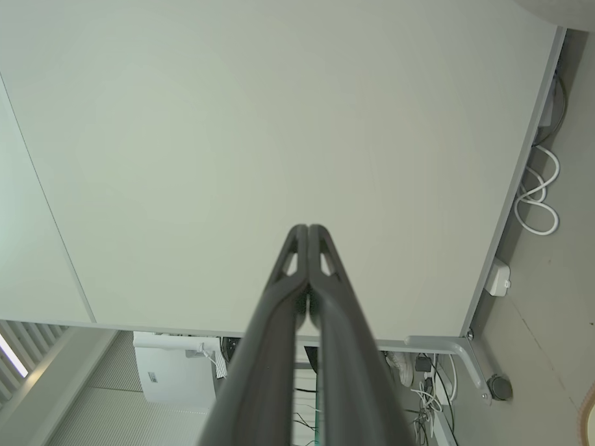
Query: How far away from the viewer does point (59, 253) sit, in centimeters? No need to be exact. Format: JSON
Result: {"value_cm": 92}
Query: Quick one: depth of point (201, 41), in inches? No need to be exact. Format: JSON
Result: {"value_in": 25}
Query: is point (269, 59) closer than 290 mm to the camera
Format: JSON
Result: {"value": false}
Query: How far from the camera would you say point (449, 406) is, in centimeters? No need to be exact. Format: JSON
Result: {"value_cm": 124}
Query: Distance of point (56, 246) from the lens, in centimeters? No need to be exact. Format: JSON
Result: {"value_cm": 90}
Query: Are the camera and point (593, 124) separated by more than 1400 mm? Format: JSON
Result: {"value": false}
